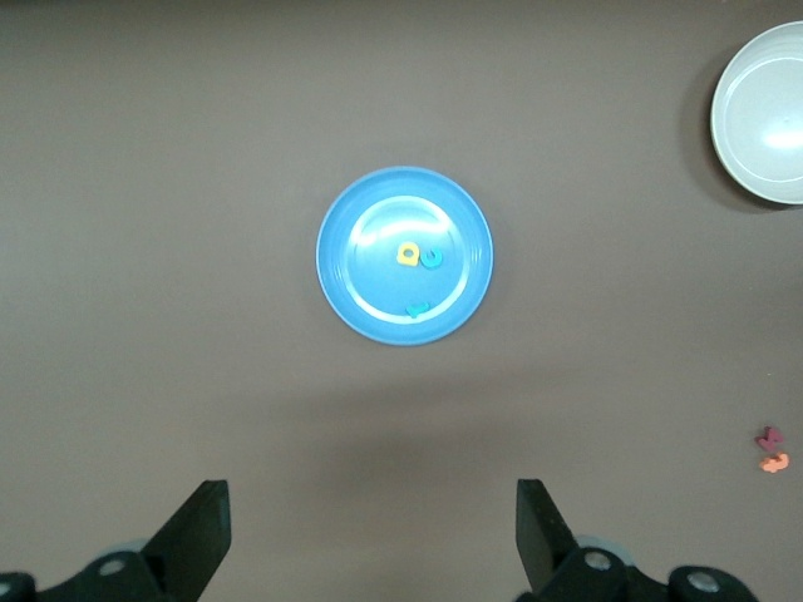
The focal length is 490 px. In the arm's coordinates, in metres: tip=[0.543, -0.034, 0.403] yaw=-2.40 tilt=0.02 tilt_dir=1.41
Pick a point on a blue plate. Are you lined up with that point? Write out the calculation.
Blue plate: at (405, 247)
Spot straight below the gripper: (401, 326)
Offset right in the picture ≈ 0.007 m
Offset up in the picture ≈ 0.090 m
Picture right, in the arm's axes = (cos(yaw), sin(yaw)) = (cos(-2.40), sin(-2.40)) = (-0.737, -0.675)
Picture up, in the arm's axes = (-sin(yaw), cos(yaw)) = (0.675, -0.737)
Move = offset right · picture right + offset up · picture up = 0.007 · (-0.737, -0.675) + 0.090 · (0.675, -0.737) = (0.056, -0.071) m
Goal = tip + move = (0.543, -0.034) + (0.056, -0.071) = (0.599, -0.105) m
Length of the move = √(0.056² + (-0.071)²) = 0.090 m
Lined up (within 0.02 m)? 0.090 ≥ 0.02, so no
